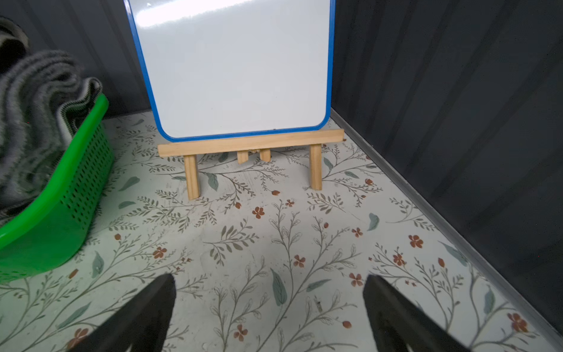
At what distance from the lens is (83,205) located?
0.774ft

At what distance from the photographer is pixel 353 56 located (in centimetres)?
43.0

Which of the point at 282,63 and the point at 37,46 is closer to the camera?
the point at 282,63

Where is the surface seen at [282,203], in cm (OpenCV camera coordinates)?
(0.0, 3.8, 30.0)

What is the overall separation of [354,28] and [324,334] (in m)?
0.483

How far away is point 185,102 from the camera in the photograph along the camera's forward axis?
0.720ft

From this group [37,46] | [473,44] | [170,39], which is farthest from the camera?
[37,46]

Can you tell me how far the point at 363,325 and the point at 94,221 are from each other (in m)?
0.355

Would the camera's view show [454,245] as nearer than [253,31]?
No

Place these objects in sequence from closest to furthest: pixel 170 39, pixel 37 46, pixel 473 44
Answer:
pixel 170 39, pixel 473 44, pixel 37 46

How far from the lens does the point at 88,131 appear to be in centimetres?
23.6

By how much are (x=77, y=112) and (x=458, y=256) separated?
20.43 inches

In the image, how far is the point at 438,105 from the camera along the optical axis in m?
0.290

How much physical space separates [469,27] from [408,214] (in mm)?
221

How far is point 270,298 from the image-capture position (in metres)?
0.218

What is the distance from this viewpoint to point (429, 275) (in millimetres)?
240

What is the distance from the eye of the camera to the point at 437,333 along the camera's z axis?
0.064 meters

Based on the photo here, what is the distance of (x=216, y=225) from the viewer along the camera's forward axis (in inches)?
10.71

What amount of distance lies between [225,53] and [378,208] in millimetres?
274

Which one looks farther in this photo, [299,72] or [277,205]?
[277,205]

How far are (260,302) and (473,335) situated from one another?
207mm

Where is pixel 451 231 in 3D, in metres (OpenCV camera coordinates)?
(0.226, 0.069, 0.280)

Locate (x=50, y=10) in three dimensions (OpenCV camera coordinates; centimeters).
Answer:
(-37.6, -25.0, 30.2)
